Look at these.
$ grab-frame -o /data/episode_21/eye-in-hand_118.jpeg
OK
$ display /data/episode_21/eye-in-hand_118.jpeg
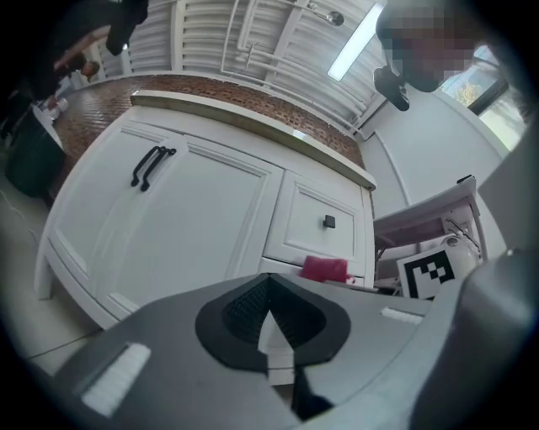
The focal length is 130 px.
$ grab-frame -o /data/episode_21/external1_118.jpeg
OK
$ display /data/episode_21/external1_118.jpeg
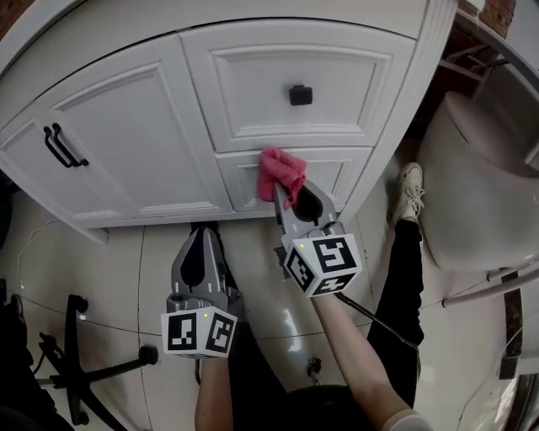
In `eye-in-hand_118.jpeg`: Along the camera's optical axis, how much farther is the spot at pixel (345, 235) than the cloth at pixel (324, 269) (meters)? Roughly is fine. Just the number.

0.12

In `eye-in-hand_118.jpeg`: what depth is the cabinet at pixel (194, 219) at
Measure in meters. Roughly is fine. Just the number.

0.22

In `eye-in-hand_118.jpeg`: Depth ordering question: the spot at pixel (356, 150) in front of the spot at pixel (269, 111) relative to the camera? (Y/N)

N

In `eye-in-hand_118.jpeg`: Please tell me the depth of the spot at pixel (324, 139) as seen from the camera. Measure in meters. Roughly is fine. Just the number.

1.39

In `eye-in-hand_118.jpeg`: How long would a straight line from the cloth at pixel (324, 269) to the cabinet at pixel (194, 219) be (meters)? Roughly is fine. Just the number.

0.24

